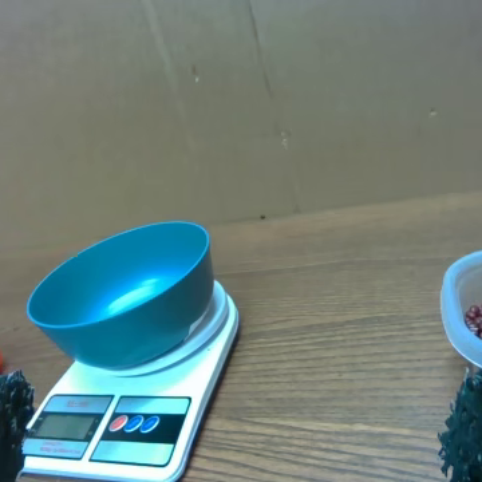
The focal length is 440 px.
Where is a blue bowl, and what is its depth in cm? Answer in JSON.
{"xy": [134, 272], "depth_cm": 46.6}
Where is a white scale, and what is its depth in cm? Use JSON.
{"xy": [117, 421], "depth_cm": 33.7}
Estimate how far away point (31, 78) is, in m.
0.661
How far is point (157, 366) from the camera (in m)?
0.358
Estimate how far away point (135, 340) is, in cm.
33.2
